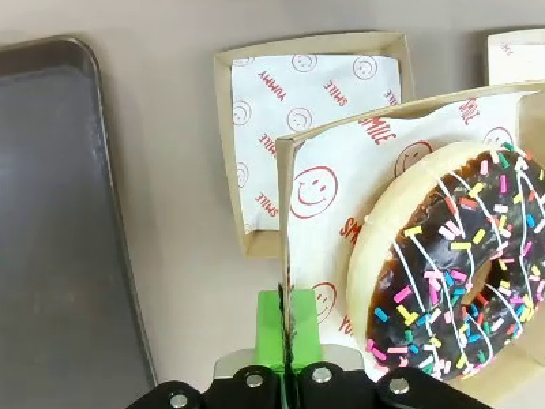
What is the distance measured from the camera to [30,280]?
0.38 meters

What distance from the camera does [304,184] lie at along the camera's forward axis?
0.483ft

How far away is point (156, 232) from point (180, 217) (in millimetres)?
24

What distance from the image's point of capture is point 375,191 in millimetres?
156

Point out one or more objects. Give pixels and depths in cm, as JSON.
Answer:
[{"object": "sprinkled chocolate donut", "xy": [463, 261], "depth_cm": 15.7}]

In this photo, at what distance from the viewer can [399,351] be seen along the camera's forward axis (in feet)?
0.54

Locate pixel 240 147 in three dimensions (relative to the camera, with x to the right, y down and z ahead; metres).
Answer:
(-0.023, -0.041, 0.356)

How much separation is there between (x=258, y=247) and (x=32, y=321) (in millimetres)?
216

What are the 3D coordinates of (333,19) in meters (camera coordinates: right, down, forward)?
(0.043, -0.132, 0.334)

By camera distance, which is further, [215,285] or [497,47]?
[215,285]

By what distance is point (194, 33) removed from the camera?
337mm

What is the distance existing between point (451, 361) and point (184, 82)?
26.3 centimetres

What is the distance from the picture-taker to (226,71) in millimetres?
343

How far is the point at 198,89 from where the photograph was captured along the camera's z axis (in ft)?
1.14

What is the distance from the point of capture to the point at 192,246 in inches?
14.85

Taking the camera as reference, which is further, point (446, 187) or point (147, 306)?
point (147, 306)

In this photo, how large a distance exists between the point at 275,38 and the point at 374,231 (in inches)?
8.84

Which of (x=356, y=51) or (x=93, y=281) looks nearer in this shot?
(x=356, y=51)
